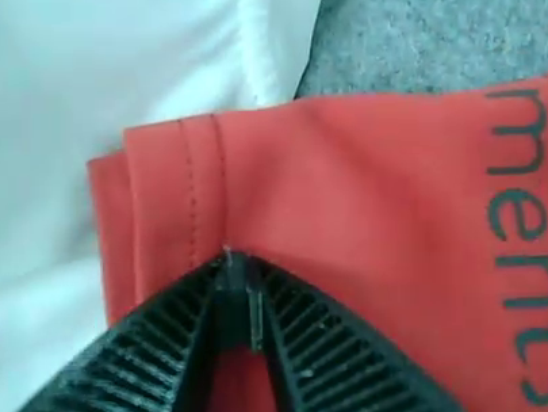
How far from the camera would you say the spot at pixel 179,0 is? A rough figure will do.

12 cm

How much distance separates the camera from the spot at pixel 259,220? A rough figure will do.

13 cm

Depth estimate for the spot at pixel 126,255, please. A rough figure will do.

12 cm

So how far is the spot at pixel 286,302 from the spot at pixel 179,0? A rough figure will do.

6 cm

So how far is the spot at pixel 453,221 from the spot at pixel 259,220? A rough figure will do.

4 cm

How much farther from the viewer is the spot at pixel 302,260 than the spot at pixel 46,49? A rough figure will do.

2 cm

